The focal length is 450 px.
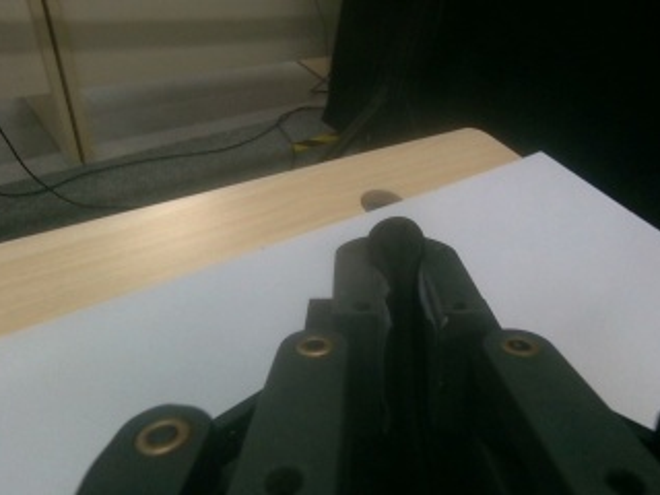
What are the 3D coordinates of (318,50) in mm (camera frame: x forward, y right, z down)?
(1691, -41, -744)

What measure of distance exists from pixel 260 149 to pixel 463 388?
5.333 feet

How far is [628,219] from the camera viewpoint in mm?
478

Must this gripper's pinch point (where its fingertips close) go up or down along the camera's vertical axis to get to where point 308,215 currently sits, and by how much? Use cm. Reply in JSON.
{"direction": "up", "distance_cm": 3.7}

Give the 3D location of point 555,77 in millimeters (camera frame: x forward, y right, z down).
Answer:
(1006, 522, -393)

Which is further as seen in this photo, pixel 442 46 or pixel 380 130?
pixel 380 130

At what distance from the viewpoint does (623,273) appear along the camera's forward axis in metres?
0.408

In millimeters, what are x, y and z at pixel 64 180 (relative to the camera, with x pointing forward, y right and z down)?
(1326, -768, -195)

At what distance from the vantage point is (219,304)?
30.4cm

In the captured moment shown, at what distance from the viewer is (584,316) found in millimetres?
358

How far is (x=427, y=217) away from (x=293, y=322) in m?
0.178

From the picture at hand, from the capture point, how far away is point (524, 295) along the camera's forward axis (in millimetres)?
363

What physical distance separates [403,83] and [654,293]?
3.772ft

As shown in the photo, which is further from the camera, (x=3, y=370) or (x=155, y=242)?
(x=155, y=242)

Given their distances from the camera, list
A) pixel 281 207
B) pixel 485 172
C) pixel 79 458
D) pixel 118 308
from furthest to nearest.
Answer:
pixel 485 172 > pixel 281 207 > pixel 118 308 > pixel 79 458

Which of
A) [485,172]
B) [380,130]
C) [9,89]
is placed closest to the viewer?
[485,172]

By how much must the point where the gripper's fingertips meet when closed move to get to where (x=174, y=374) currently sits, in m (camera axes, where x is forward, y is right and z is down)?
(0.150, -0.105, 0.066)

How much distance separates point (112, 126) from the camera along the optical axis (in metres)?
1.557

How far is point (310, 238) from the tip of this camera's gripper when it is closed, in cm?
25.5

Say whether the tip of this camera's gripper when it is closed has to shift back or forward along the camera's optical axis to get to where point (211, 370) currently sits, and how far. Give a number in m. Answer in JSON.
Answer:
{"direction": "forward", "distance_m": 0.155}

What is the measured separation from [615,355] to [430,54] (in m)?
1.220

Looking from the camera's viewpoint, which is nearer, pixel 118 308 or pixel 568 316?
pixel 118 308

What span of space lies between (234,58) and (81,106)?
490mm

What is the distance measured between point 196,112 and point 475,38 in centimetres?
104.4

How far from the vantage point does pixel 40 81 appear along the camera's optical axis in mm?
1176

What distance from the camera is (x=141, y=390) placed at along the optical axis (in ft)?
0.828

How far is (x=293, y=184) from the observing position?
44.8 cm
